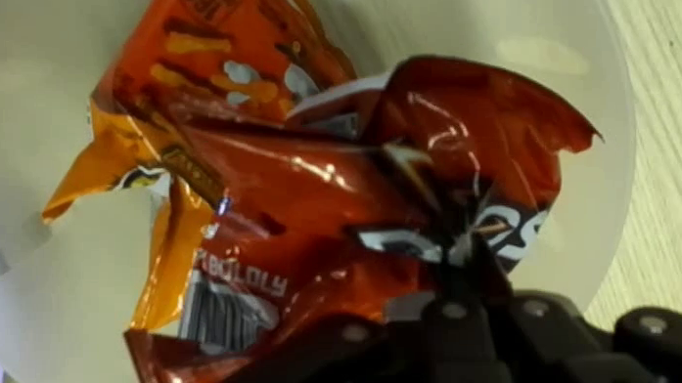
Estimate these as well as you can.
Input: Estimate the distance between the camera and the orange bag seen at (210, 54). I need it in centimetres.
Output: about 21.8 cm
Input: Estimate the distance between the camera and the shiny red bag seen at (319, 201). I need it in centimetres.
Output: about 15.9 cm
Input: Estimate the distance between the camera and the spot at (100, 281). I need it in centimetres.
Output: about 25.0 cm
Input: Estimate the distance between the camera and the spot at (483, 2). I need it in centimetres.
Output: about 24.7 cm
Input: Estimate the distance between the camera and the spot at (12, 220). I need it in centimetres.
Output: about 22.1 cm
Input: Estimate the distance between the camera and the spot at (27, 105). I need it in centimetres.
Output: about 22.4 cm
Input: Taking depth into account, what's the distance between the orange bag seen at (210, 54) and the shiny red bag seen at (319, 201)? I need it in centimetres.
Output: about 8.2 cm
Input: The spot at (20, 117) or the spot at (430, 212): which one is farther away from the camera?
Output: the spot at (20, 117)
